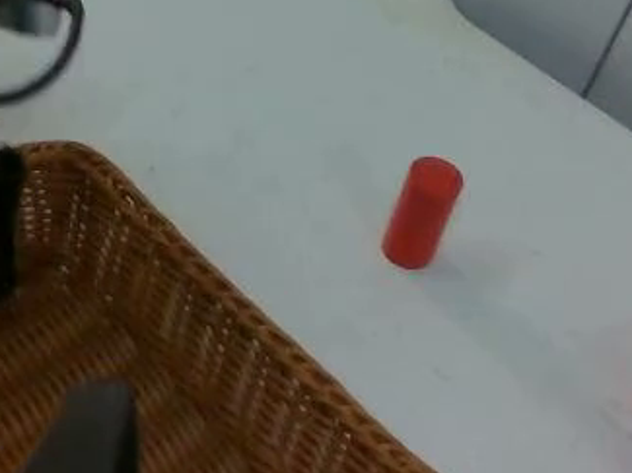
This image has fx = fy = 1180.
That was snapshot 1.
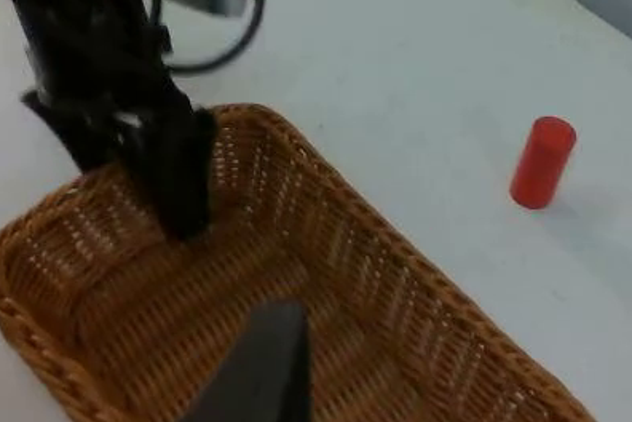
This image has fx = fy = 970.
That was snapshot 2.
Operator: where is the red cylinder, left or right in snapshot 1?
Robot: right
